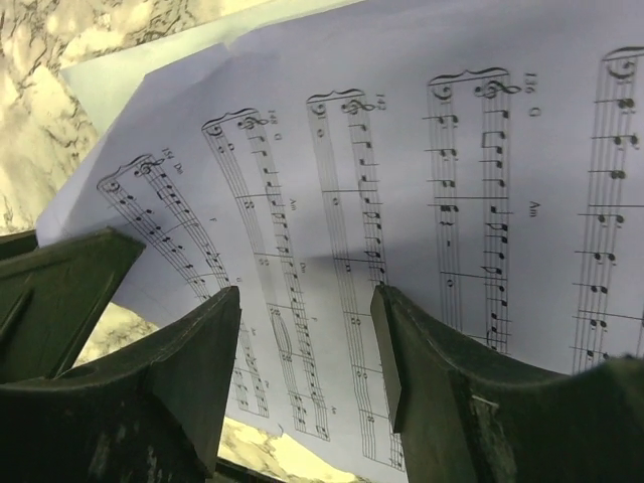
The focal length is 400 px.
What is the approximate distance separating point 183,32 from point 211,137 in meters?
0.041

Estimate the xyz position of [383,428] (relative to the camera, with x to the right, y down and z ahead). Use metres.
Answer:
(0.027, 0.084, 0.180)

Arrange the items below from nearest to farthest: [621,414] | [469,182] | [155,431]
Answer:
1. [621,414]
2. [155,431]
3. [469,182]

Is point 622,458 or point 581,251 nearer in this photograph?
point 622,458

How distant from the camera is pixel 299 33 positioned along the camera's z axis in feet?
0.409

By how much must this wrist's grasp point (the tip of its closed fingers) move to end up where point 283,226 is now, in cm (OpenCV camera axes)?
(-1.1, -2.7, 1.0)

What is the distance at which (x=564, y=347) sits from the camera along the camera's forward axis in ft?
0.406

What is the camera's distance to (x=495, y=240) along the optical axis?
4.75 inches

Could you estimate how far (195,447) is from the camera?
96 mm

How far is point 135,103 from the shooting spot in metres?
0.165

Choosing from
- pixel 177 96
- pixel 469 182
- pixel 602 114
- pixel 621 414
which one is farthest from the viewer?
pixel 177 96

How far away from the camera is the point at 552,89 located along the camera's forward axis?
9.8cm

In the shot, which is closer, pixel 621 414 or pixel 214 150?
pixel 621 414

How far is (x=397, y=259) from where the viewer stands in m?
0.140

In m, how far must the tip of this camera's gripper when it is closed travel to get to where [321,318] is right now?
0.024

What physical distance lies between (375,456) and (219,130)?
0.544ft

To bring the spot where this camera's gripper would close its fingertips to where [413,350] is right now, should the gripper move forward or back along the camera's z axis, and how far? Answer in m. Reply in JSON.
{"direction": "back", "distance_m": 0.056}

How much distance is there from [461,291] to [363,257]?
3.6cm

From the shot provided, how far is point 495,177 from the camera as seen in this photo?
0.113 metres

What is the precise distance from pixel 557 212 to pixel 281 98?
0.307ft

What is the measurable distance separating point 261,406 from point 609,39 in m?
0.216

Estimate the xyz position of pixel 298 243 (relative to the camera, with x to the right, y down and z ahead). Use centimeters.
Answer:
(-1.1, -0.1, 15.9)

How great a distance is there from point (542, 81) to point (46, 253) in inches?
6.33

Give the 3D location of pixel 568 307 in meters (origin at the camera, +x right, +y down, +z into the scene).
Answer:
(0.073, 0.019, 0.118)

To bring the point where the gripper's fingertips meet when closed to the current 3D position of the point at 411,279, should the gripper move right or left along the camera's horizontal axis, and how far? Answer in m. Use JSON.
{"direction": "right", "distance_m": 0.036}

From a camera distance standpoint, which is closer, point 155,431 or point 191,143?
point 155,431

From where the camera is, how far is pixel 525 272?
0.120 metres
